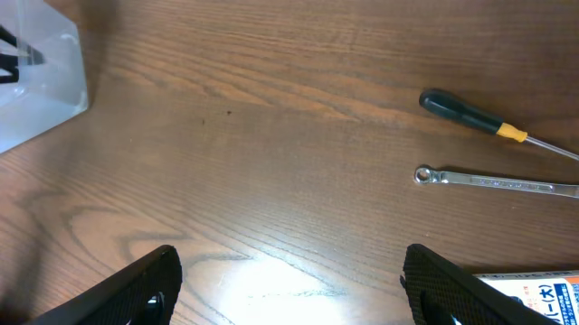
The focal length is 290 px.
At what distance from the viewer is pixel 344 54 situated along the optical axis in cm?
34.3

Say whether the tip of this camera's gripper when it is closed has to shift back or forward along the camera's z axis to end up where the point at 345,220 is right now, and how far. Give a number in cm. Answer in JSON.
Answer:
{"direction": "forward", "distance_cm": 21.9}

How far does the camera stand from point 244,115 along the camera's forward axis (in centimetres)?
36.7

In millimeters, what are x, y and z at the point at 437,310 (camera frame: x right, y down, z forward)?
(38, 38, 74)

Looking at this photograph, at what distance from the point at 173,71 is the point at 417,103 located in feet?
1.055

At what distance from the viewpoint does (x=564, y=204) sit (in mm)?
261

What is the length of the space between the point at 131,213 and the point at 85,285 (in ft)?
0.396

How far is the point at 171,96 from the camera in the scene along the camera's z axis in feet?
1.331

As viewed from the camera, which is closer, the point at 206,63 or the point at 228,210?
the point at 228,210

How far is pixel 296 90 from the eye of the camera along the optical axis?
0.353 m

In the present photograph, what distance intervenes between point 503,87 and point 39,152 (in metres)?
0.639

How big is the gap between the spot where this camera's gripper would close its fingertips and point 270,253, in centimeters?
24.7

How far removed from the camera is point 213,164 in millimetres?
370

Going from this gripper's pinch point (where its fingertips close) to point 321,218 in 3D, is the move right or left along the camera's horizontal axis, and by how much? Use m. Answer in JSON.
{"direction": "right", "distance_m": 0.038}

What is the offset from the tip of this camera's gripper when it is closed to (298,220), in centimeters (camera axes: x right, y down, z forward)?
(1.4, 3.2, 23.3)

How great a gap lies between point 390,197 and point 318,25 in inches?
8.72

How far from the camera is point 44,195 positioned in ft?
1.463

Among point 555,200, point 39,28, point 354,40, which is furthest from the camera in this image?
point 39,28

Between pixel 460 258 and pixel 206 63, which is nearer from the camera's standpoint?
pixel 460 258

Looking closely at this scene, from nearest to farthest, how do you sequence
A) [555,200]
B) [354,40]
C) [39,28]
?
[555,200] → [354,40] → [39,28]

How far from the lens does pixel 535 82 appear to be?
0.927 feet

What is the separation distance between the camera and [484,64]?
29.8 centimetres

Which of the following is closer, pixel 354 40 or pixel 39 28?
pixel 354 40

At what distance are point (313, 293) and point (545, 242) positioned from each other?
22.1 cm

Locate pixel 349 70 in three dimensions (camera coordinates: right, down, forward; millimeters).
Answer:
(73, -105, 338)

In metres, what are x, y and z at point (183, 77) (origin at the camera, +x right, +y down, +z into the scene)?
(-0.143, -0.116, 0.404)

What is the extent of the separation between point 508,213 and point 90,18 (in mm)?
637
